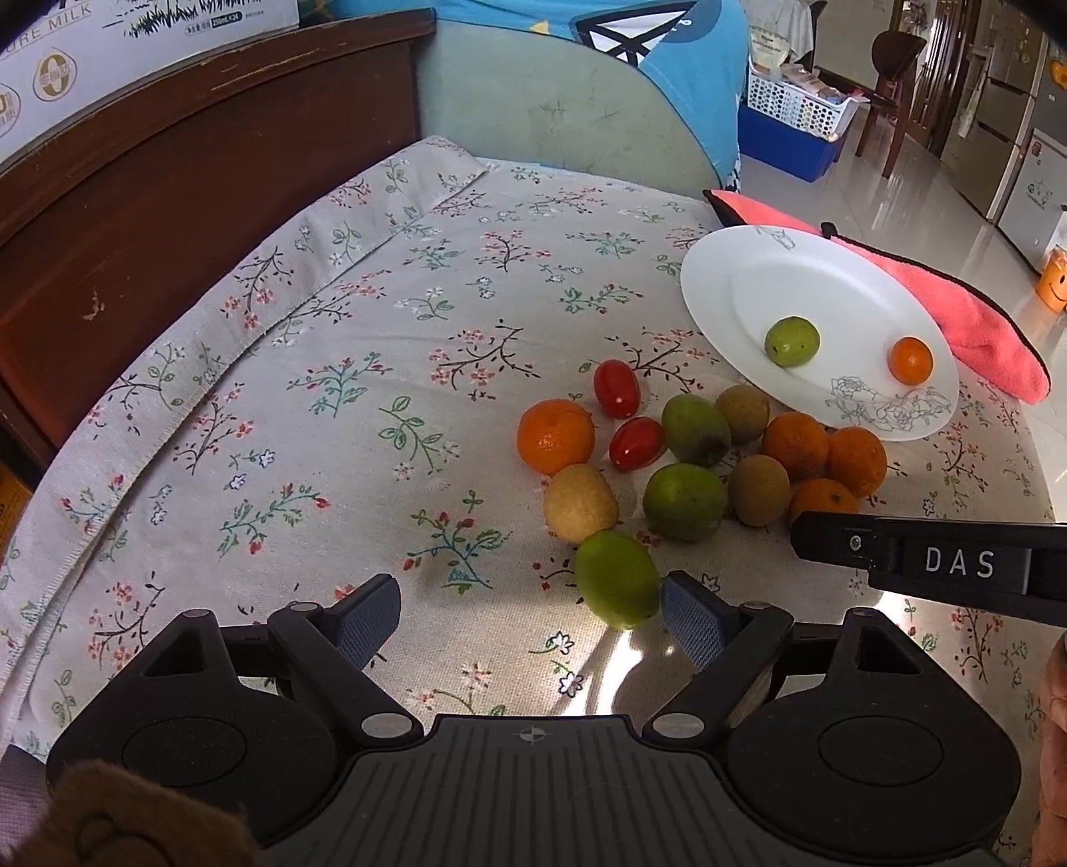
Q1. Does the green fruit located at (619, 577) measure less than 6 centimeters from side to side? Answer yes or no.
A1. Yes.

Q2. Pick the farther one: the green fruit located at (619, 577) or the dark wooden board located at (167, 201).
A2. It's the dark wooden board.

